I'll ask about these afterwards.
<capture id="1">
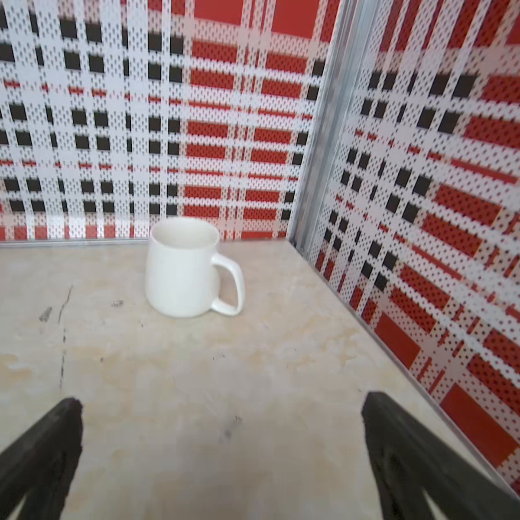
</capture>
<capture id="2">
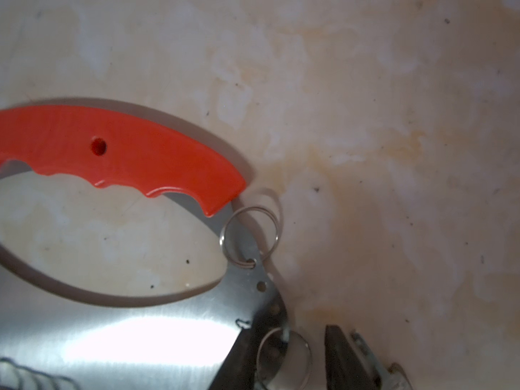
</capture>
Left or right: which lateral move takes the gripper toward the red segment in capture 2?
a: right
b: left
b
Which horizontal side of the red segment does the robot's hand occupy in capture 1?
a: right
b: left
b
